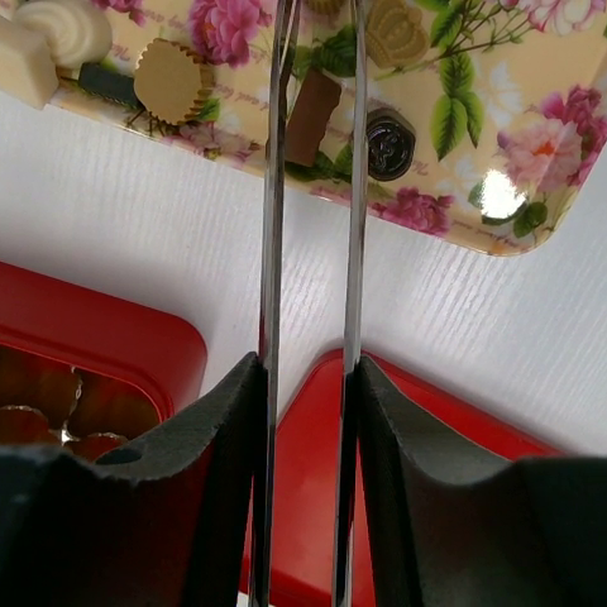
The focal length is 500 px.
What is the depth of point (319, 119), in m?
0.19
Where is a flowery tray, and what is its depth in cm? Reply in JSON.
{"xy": [519, 153], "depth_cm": 20.7}
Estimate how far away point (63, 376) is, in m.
0.23
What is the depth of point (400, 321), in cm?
24.4
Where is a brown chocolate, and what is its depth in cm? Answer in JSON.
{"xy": [312, 116], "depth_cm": 19.3}
